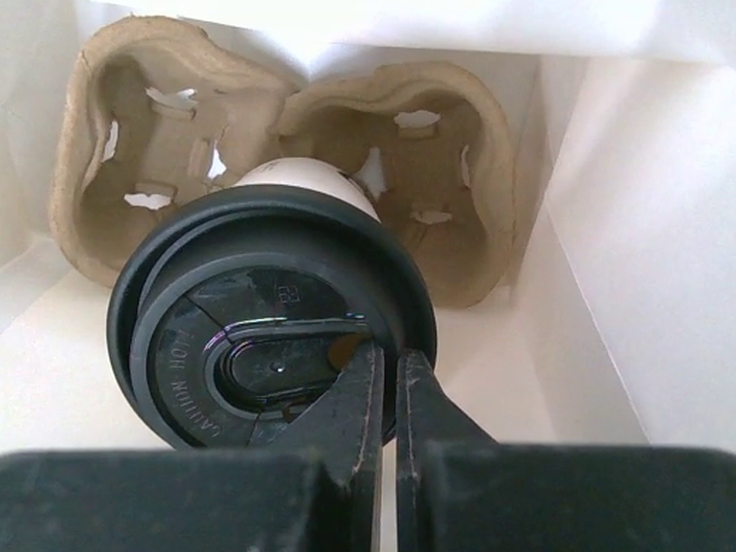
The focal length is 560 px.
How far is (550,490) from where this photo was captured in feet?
0.105

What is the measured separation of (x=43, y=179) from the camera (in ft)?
0.961

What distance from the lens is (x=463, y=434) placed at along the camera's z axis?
8.4cm

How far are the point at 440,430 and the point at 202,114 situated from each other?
22.5cm

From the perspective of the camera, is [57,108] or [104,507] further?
[57,108]

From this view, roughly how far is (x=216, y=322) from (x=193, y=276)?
0.045 feet

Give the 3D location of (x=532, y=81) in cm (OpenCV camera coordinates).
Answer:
(7.7, -9.1, 25.7)

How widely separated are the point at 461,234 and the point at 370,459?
0.219 metres

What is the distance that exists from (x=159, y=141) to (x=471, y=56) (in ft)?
0.504

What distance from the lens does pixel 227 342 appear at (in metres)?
0.141

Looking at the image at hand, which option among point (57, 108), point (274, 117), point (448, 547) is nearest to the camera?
point (448, 547)

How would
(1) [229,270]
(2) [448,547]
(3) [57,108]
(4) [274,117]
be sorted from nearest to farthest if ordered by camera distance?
(2) [448,547] → (1) [229,270] → (4) [274,117] → (3) [57,108]

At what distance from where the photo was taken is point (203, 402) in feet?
0.483

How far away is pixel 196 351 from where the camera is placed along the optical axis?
14.2cm

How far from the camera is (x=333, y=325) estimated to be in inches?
5.46

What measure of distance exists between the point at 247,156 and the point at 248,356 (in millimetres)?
145

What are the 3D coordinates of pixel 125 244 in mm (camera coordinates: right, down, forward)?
(-120, -15, 282)

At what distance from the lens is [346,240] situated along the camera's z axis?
14.2 cm

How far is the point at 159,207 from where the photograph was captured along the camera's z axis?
289 mm

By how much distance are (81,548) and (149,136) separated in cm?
27.1

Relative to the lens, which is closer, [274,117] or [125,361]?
[125,361]

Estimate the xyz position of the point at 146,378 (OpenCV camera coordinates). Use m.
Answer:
(-0.056, 0.026, 0.143)
